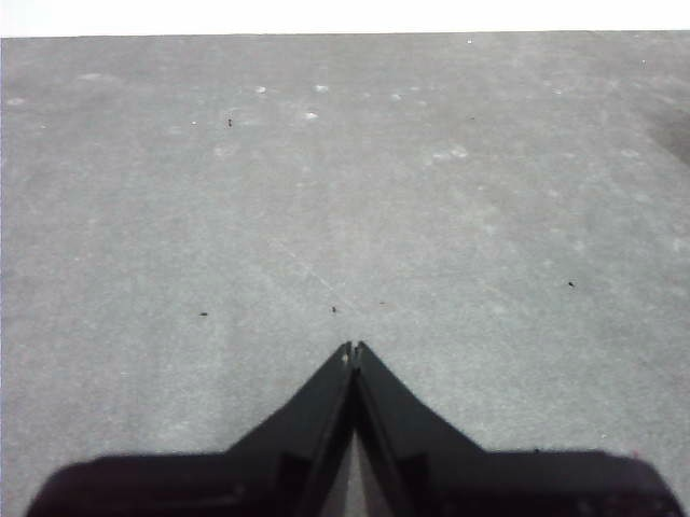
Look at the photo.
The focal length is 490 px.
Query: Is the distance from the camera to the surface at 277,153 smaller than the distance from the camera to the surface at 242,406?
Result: no
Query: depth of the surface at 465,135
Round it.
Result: 0.46 m
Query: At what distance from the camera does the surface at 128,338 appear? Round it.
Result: 0.26 m
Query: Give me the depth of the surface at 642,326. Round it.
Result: 0.28 m
